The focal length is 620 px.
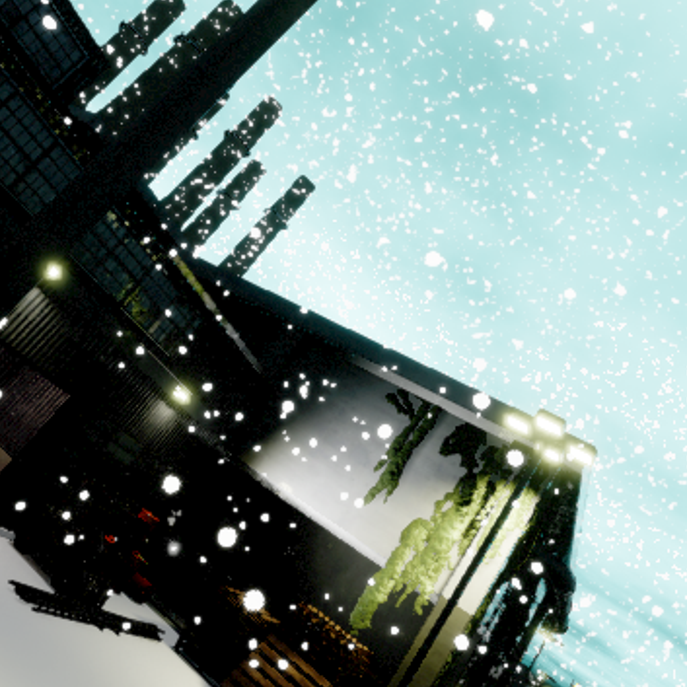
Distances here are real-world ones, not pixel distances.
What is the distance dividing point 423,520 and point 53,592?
10.0m

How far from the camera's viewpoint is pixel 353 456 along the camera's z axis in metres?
20.3

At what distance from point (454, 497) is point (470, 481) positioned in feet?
2.19

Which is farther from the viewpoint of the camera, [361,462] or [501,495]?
[361,462]

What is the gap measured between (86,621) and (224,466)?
43.7 feet

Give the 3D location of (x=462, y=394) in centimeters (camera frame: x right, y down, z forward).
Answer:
(372, 160, 1934)

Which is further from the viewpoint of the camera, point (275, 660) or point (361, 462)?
point (361, 462)

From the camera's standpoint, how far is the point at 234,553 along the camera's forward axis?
23.9m

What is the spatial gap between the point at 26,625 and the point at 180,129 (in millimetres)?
10501

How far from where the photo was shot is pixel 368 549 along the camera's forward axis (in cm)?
1943

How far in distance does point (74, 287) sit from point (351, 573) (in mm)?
14019

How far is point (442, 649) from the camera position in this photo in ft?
52.8

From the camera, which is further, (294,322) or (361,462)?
(294,322)

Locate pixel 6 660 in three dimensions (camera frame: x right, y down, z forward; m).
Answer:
(-4.93, 4.67, 9.12)

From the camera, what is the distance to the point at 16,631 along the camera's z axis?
1031 centimetres

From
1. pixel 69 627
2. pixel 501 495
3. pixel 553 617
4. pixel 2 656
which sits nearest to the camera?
pixel 2 656

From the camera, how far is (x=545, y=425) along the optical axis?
15.8 m

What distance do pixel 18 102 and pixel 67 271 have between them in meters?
3.57

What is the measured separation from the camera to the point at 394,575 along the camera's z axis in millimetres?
17870

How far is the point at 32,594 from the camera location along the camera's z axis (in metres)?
11.9

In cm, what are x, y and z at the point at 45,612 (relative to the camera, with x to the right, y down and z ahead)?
(-560, 507, 1171)

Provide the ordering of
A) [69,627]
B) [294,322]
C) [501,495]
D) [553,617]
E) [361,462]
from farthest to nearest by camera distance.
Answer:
[553,617]
[294,322]
[361,462]
[501,495]
[69,627]

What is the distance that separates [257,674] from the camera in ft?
47.4
